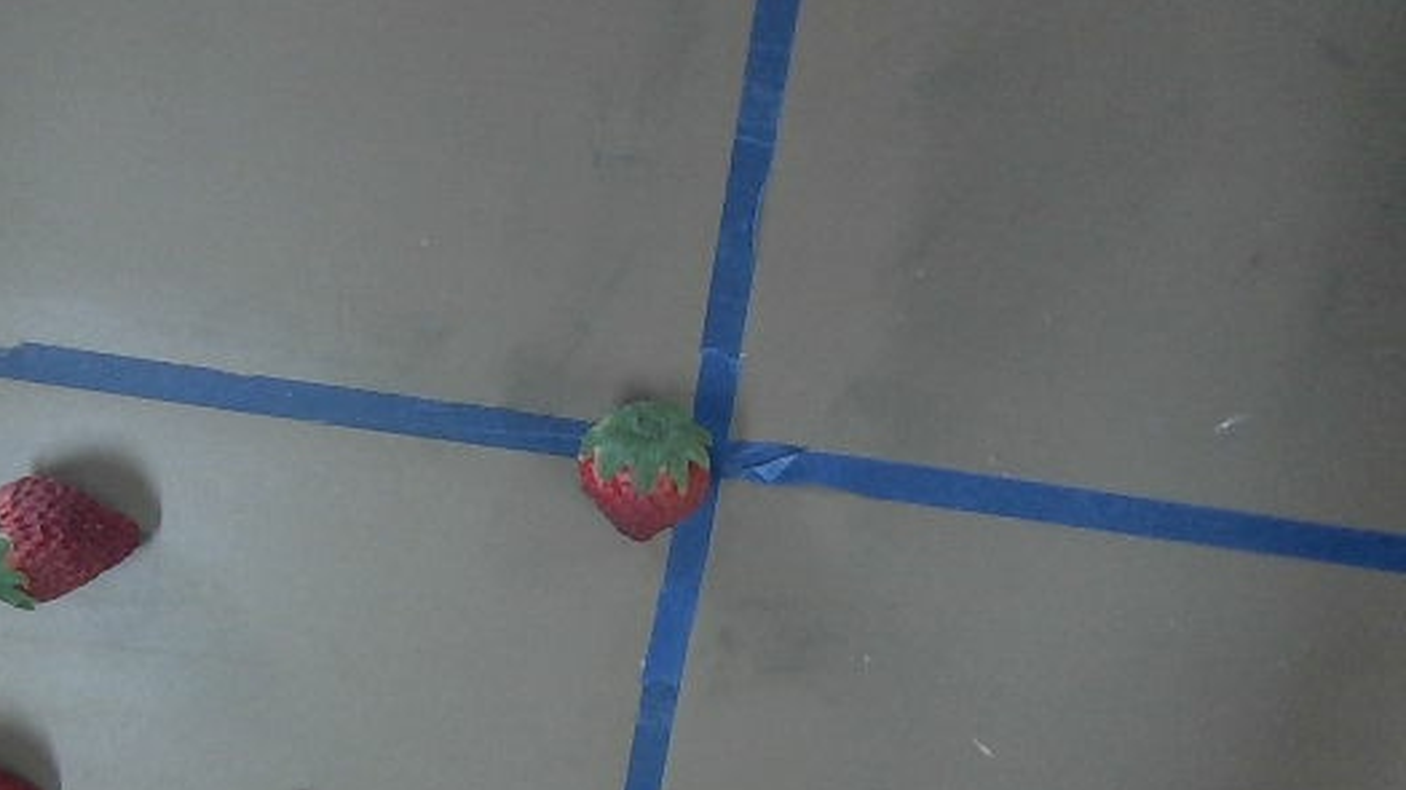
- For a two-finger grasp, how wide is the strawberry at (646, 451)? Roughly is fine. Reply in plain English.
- The width across the strawberry at (646, 451) works out to 3 centimeters.
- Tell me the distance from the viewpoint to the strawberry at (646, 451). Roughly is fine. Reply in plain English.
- The estimated depth of the strawberry at (646, 451) from the camera is 29 centimeters.
